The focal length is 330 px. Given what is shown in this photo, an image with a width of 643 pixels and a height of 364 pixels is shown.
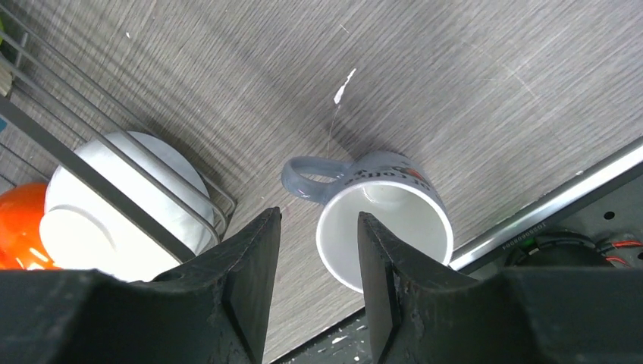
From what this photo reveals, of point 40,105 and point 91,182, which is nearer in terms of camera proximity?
point 91,182

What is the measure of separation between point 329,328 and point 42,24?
351mm

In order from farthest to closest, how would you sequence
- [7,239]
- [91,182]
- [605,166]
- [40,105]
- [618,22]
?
[40,105], [7,239], [605,166], [618,22], [91,182]

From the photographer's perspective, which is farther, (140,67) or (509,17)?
(140,67)

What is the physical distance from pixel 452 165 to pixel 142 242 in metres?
0.214

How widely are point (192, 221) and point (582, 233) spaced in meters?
0.269

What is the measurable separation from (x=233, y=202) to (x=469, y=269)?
0.195 metres

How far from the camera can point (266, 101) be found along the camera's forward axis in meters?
0.241

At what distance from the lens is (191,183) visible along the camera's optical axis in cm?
24.1

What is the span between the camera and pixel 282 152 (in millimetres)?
254

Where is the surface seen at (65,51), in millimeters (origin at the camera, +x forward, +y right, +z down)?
(257, -204, -104)

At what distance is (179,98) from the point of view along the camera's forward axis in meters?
0.253

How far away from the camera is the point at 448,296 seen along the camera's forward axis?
42 millimetres

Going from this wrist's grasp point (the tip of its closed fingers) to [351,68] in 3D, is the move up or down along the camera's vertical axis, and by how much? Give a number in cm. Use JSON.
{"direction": "up", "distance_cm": 9.4}

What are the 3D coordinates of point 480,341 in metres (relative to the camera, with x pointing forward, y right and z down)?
(0.040, 0.019, 0.019)

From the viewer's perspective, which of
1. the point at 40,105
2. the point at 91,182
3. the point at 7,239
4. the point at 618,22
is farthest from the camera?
the point at 40,105

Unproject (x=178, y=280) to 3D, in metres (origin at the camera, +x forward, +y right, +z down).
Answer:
(0.073, -0.033, 0.022)

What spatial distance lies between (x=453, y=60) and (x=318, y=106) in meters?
0.094

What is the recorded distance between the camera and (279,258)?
293mm

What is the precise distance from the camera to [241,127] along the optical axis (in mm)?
252

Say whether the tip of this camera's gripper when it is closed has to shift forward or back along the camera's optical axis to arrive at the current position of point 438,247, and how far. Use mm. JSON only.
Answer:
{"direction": "forward", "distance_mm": 19}

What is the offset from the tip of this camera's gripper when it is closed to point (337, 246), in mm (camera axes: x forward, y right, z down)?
(37, 11, 19)

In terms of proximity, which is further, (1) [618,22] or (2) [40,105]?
(2) [40,105]

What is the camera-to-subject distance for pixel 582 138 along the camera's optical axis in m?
0.210

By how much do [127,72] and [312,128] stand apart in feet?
0.498

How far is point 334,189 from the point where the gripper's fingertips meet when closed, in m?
0.027

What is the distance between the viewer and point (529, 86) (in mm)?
205
